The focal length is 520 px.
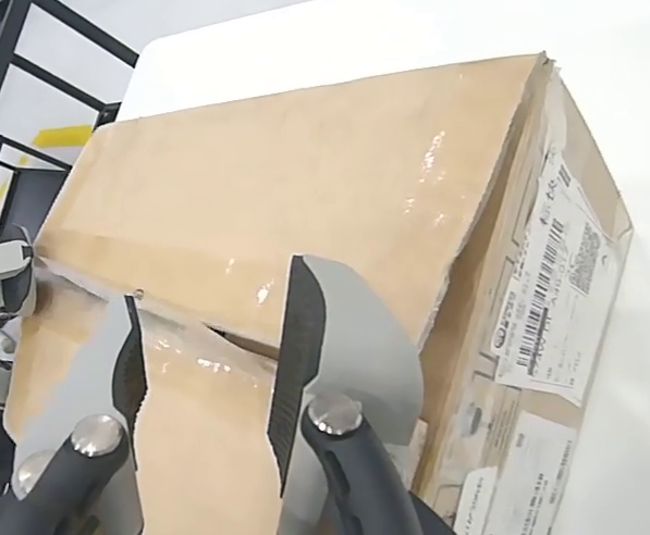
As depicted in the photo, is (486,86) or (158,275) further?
(158,275)

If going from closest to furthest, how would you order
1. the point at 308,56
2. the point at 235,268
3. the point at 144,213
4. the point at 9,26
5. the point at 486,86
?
the point at 486,86, the point at 235,268, the point at 144,213, the point at 308,56, the point at 9,26

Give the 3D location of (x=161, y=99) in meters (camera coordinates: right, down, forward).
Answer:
(-0.209, -0.214, 0.657)

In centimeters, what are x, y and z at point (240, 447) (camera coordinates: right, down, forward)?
(-3.3, 7.2, 20.4)

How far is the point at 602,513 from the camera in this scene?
0.278 m

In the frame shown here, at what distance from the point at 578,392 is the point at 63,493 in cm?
26.3

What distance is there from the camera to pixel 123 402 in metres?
0.092

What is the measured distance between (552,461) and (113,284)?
0.236m

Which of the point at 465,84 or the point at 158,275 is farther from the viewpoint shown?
the point at 158,275

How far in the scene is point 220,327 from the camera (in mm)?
216

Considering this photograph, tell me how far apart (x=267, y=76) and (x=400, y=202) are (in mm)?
394

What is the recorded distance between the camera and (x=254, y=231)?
8.99 inches

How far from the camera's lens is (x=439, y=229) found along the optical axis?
17.5 cm

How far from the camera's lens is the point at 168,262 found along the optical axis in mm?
257

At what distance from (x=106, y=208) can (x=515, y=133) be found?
246 mm

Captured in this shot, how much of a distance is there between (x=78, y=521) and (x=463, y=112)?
16.9cm

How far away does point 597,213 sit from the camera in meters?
0.247

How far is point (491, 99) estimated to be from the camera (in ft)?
0.602

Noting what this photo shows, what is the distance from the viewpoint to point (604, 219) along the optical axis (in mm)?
258

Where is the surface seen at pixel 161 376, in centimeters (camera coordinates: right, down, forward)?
(-7.6, 5.3, 24.1)

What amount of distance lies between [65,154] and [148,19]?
2.210 ft

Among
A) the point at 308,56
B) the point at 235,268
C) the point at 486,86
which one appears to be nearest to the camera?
the point at 486,86

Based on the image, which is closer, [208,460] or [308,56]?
[208,460]
